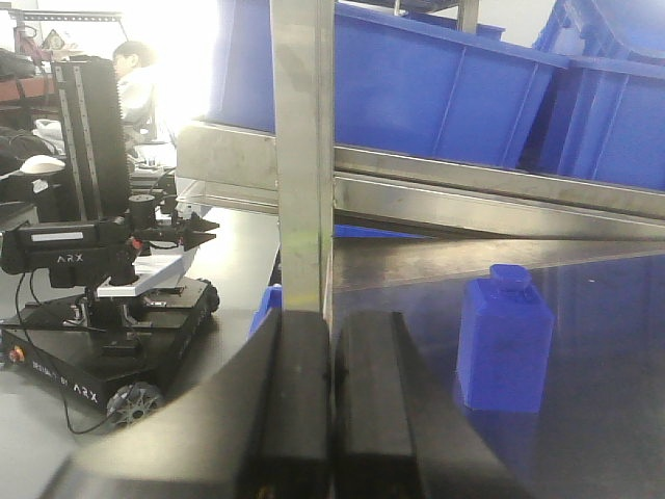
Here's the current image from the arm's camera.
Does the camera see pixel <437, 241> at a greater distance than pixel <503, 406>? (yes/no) yes
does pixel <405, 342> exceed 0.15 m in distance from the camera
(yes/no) no
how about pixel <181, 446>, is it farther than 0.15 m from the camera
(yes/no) no
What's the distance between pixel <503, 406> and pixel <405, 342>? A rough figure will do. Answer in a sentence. distance from pixel <503, 406> to pixel <405, 342> is roughly 0.25 m
